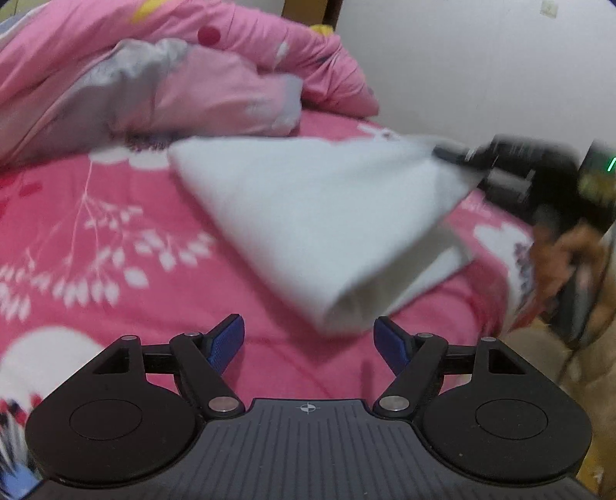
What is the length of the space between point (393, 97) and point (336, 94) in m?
0.99

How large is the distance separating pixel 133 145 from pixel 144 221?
0.788ft

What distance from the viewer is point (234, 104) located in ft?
1.31

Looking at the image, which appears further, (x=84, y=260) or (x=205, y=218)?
(x=205, y=218)

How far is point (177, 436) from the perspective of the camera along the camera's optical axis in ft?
0.14

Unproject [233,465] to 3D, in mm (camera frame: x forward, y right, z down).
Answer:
(36, -12, 35)

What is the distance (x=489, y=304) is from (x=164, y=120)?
0.50 metres

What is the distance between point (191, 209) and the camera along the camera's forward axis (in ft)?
0.83

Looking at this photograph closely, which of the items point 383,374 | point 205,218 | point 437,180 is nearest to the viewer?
point 383,374

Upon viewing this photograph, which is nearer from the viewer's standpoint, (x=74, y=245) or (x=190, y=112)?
(x=74, y=245)

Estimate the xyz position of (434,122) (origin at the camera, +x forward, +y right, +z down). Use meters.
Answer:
(1.326, 0.676, -0.682)

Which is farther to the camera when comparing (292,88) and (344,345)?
(292,88)

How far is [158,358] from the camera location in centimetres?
7.9

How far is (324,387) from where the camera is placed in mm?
150

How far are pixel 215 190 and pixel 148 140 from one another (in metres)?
0.29

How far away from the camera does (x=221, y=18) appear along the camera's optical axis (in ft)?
1.28

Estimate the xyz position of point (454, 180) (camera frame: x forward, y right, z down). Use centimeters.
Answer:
(21.1, 12.0, -5.8)

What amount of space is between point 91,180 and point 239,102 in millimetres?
253

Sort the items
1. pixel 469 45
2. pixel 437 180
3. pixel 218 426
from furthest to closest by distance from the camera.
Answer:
pixel 469 45
pixel 437 180
pixel 218 426

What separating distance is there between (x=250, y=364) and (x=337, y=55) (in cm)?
83.2

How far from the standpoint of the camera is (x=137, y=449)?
38 mm

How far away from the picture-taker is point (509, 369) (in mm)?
64

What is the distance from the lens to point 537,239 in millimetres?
181
